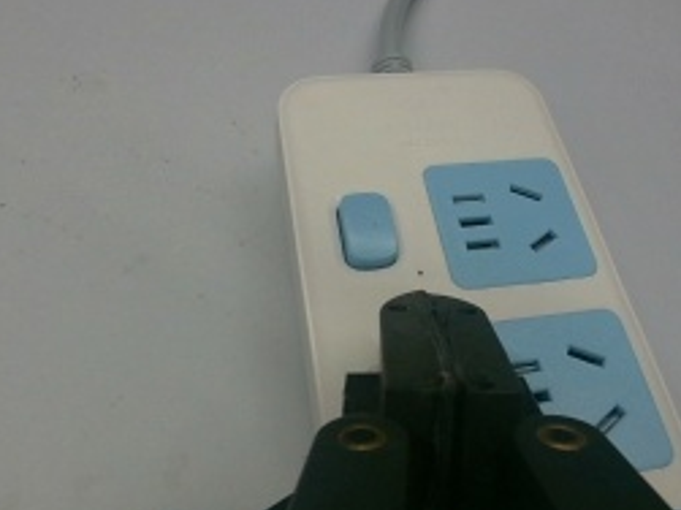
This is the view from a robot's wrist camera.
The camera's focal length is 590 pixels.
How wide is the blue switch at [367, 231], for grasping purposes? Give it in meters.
0.012 meters
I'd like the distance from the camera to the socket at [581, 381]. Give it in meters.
0.117 meters
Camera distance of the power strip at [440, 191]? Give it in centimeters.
13.6 centimeters
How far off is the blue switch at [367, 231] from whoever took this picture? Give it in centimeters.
12.6 centimeters
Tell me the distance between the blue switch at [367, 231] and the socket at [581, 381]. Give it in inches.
2.1 inches
